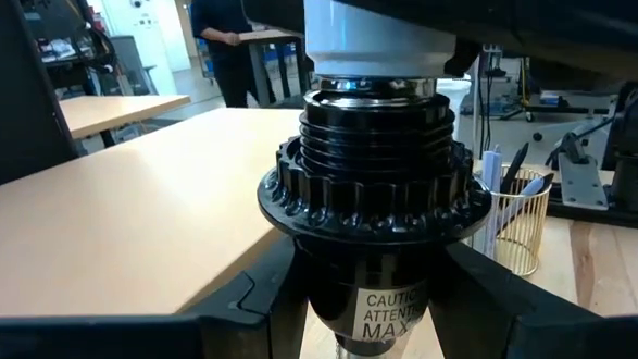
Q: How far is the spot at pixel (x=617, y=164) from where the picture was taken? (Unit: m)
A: 0.430 m.
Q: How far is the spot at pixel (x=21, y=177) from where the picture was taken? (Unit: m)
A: 0.888 m.
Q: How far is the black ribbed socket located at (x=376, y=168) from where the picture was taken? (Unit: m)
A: 0.076 m.
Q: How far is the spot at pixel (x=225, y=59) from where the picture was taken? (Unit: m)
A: 2.750 m.
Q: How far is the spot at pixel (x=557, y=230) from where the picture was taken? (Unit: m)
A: 0.441 m.
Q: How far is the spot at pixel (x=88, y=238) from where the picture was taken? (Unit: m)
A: 0.561 m.
